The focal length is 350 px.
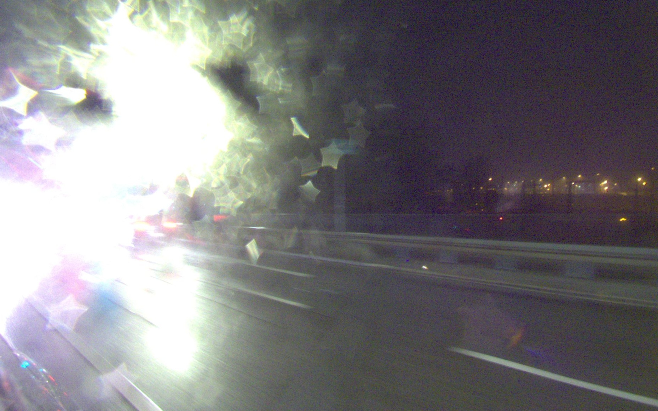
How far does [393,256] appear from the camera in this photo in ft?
31.7

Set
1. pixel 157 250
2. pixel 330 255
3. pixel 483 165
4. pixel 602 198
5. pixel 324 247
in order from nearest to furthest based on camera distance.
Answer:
pixel 330 255 → pixel 324 247 → pixel 157 250 → pixel 602 198 → pixel 483 165

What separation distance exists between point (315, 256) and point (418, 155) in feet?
157

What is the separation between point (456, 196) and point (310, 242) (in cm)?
6222

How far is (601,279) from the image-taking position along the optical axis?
251 inches

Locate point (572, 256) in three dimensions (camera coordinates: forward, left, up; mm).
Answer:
(6590, -4531, -924)

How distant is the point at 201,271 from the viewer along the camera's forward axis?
82.5ft

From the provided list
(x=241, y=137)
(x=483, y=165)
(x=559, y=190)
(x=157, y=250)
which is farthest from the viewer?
(x=483, y=165)

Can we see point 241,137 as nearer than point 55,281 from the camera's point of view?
No

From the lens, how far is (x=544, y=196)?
36896 mm

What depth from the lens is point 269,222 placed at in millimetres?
21741

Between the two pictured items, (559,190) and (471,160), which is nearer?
(559,190)

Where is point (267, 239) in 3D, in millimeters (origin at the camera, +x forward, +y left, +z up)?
(14646, 2545, -1372)

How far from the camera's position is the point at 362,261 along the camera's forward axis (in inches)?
374

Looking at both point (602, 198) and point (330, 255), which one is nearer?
point (330, 255)

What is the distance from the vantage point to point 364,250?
10.2 m

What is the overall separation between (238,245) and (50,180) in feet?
224

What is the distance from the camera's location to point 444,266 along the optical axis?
8366mm

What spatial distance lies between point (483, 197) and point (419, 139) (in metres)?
23.1

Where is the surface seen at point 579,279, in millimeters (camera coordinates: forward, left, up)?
(6553, -4641, -1329)

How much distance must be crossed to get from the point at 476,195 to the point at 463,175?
15.8 ft

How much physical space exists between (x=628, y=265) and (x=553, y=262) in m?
1.28

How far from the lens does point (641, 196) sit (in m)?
19.9
